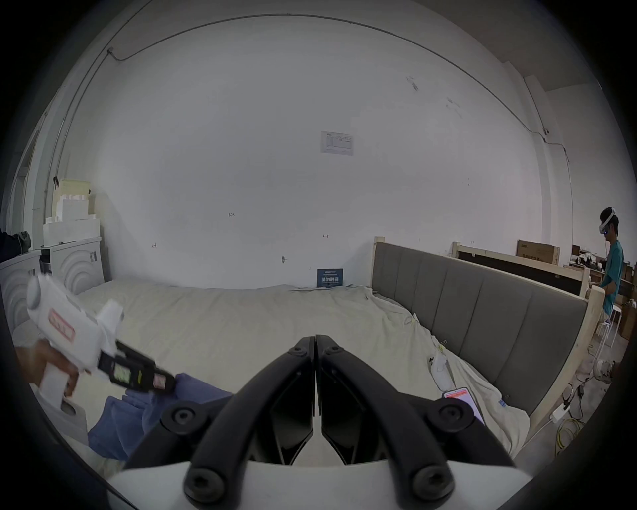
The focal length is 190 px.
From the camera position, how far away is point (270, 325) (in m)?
0.69

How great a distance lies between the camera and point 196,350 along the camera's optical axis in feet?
1.55

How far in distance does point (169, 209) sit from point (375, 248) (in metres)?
1.42

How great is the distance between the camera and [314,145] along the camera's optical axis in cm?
109.8

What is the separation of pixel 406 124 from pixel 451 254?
116.5 centimetres

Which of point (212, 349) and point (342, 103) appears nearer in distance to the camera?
point (212, 349)

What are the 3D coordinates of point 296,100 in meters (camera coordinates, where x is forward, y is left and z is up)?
(1.012, 0.155, 1.074)

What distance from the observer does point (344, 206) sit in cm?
119.7

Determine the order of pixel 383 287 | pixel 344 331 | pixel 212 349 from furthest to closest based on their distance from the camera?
pixel 383 287 → pixel 344 331 → pixel 212 349

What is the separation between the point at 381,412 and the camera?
4.4 centimetres

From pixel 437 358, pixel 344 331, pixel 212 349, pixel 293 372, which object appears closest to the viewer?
pixel 293 372

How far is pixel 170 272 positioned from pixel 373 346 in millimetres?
1335

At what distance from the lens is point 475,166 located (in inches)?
52.04

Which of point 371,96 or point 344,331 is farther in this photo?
point 371,96

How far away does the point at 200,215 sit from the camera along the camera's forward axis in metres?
1.05

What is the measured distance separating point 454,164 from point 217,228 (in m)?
1.98

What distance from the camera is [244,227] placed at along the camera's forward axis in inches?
43.81

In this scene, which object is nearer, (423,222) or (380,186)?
(380,186)

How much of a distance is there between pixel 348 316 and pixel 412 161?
1228 millimetres

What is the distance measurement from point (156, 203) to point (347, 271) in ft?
4.74

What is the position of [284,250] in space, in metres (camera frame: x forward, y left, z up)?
(1.178, 0.219, 0.034)

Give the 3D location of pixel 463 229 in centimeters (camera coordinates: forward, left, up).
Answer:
(139.8, -132.5, 23.5)

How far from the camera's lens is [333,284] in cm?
126.3
